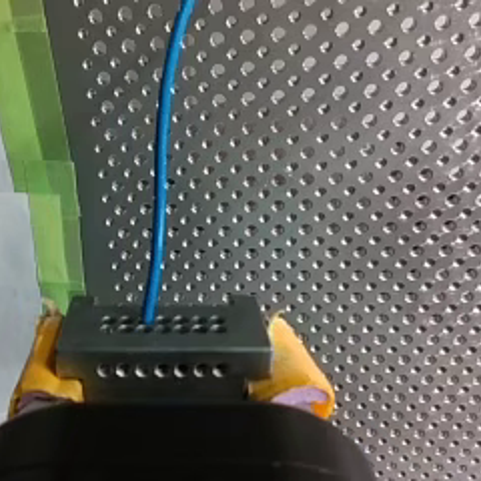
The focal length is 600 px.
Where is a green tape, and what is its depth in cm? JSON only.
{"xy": [7, 21], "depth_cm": 41.4}
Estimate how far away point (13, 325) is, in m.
0.543
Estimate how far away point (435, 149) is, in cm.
41.3
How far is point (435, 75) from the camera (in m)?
0.391
